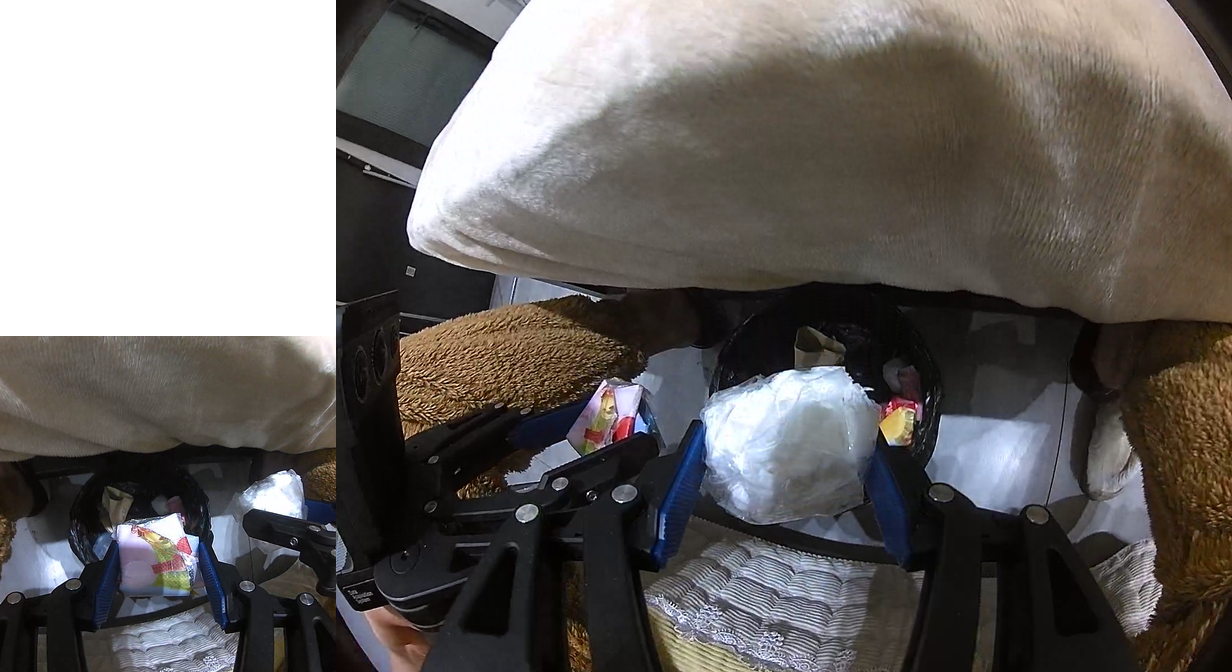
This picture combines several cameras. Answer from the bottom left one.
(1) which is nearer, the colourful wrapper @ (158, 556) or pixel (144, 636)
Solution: the colourful wrapper @ (158, 556)
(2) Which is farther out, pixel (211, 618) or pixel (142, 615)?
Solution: pixel (142, 615)
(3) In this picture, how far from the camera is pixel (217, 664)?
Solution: about 0.208 metres
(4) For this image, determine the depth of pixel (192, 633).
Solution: about 0.300 metres
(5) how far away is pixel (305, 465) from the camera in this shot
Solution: about 0.310 metres
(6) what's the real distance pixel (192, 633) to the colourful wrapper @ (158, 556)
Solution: about 0.275 metres
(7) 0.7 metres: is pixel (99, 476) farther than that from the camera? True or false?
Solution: false
